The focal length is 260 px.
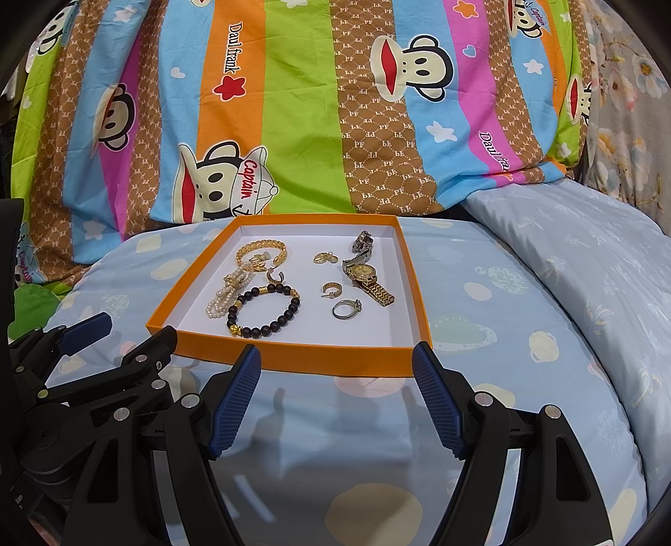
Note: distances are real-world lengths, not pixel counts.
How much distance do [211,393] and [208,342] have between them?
9.1 cm

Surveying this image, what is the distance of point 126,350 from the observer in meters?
0.176

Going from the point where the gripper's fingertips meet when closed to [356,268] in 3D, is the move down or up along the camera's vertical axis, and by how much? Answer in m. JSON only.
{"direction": "up", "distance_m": 0.050}

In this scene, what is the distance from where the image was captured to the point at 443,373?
8.5cm

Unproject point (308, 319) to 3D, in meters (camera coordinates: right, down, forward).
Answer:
(-0.023, 0.031, 0.213)

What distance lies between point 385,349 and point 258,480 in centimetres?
10.7

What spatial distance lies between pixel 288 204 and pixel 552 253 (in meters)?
0.407

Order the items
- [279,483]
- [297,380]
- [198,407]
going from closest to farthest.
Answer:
[198,407] < [279,483] < [297,380]

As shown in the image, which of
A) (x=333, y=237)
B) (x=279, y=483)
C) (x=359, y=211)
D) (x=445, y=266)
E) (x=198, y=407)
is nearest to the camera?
(x=198, y=407)

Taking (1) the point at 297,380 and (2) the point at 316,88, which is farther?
(2) the point at 316,88

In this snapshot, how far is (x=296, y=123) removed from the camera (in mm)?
412

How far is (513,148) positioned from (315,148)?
453 mm

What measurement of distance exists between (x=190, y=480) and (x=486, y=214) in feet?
1.381

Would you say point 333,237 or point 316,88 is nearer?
point 333,237

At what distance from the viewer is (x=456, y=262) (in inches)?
10.80

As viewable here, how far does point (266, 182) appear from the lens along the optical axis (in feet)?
1.440

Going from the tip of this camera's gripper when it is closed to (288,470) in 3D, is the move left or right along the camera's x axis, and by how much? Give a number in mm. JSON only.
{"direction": "left", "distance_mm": 28}

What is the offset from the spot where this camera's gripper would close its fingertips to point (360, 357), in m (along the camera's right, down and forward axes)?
(0.013, 0.008, 0.022)

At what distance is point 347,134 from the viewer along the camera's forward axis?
415 millimetres

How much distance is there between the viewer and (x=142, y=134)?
420 millimetres

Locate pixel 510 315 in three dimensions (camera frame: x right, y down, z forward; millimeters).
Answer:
(161, 31, 202)

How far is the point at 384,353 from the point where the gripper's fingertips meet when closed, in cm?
3.3

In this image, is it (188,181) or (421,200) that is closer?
(421,200)

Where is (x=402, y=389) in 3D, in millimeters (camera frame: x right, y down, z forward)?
(43, 69, 156)

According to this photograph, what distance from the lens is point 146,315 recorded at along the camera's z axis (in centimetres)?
21.3

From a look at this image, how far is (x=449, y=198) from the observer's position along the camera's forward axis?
386mm

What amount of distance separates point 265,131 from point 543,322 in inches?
20.11
